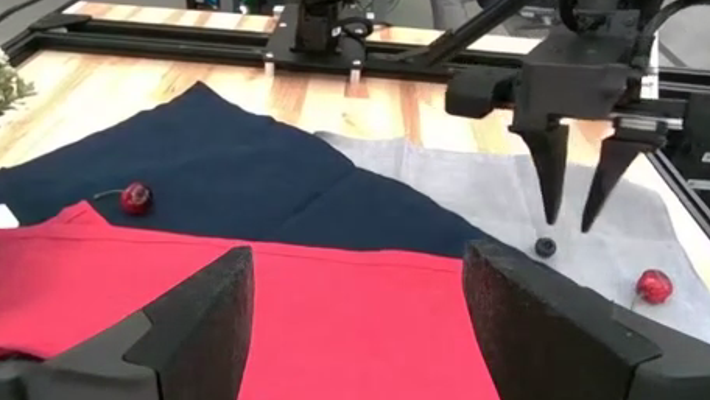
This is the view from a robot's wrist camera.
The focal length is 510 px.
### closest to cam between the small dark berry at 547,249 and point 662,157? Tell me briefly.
The small dark berry at 547,249.

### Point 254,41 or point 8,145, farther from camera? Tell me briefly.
Point 254,41, it's more distant.

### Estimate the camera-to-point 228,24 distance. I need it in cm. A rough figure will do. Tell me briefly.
Approximately 73 centimeters.

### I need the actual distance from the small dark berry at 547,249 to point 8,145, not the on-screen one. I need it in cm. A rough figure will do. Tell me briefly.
51 centimeters or so.

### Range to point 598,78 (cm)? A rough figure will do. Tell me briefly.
It's about 29 centimeters away.

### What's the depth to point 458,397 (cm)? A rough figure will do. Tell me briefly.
Around 30 centimeters.

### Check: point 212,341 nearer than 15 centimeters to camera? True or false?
true

